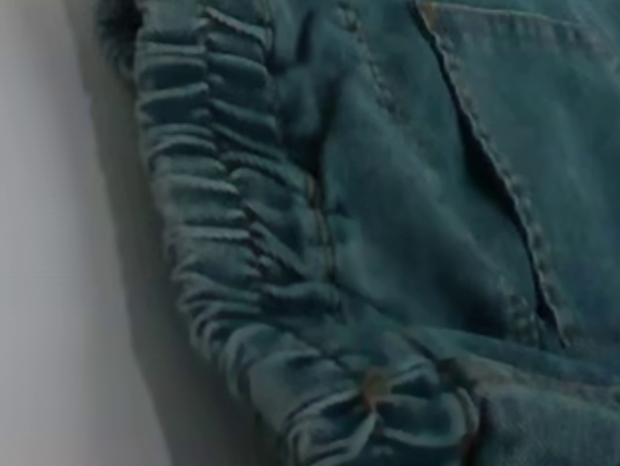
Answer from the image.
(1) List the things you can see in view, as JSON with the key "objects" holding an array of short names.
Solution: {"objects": ["denim garment", "pale grey surface"]}
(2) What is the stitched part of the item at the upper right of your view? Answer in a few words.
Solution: A denim pocket
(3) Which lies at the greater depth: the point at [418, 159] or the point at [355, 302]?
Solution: The point at [418, 159]
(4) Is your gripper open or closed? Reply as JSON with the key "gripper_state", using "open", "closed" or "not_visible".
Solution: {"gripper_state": "not_visible"}
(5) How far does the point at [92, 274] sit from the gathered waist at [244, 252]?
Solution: 1.4 inches
